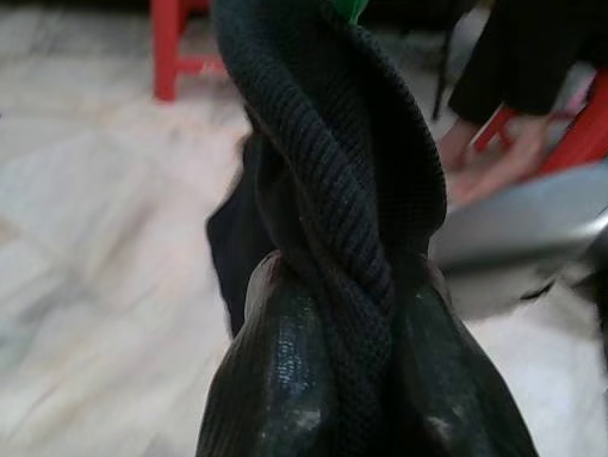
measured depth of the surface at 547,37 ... 88.0 cm
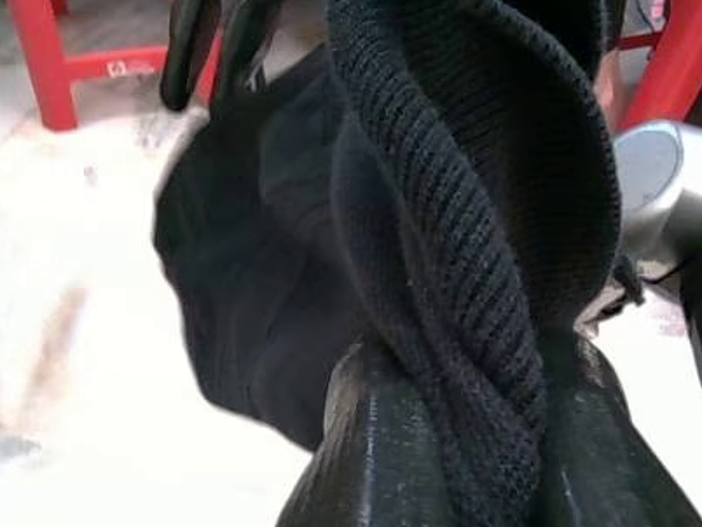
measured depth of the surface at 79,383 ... 100.9 cm
